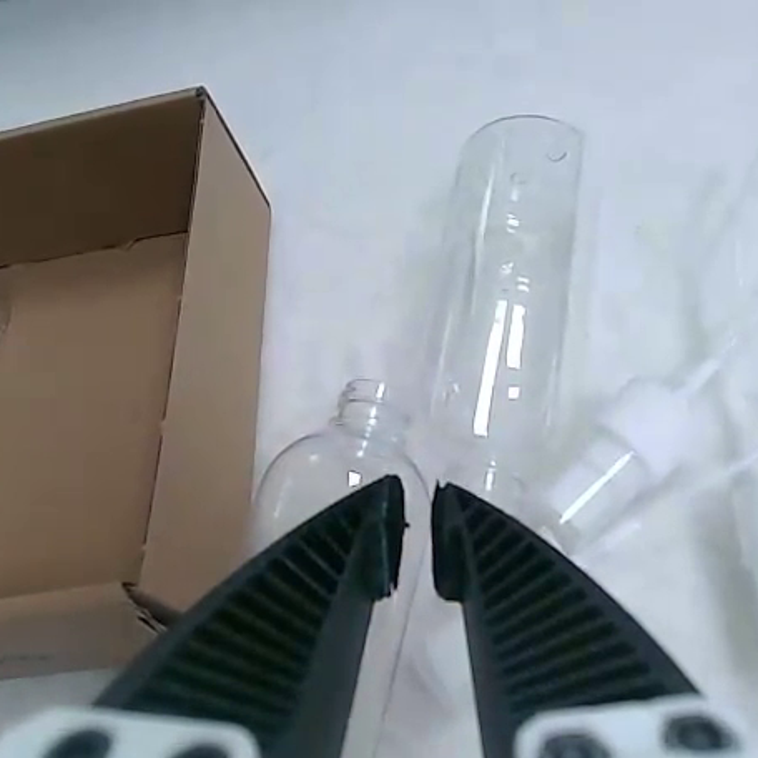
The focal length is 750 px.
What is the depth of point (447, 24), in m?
0.30
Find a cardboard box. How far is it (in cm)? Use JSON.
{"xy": [117, 220], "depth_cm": 25.6}
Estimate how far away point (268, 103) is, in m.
0.29
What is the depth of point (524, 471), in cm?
19.9
